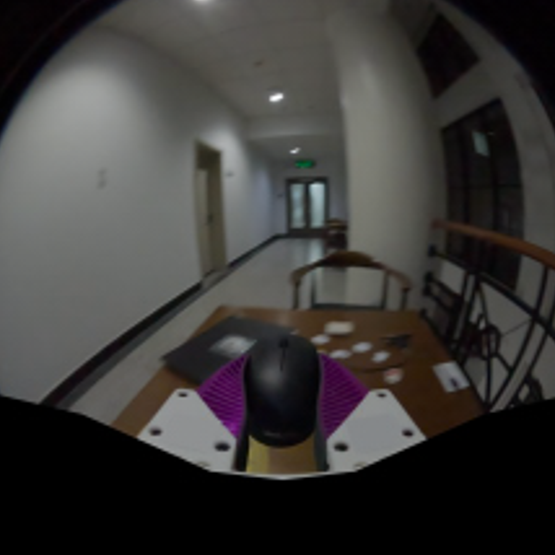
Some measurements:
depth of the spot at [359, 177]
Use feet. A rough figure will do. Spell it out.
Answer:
five feet
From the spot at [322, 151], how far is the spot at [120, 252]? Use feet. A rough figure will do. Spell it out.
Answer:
eighteen feet
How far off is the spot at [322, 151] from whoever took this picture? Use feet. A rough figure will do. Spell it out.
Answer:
seventeen feet
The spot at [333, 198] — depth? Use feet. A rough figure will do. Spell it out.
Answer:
twenty-one feet
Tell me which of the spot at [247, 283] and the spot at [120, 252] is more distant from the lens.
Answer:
the spot at [247, 283]
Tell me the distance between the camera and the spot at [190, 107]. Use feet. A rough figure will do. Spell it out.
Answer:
seven feet
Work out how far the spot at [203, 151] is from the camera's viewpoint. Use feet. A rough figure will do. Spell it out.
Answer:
nine feet
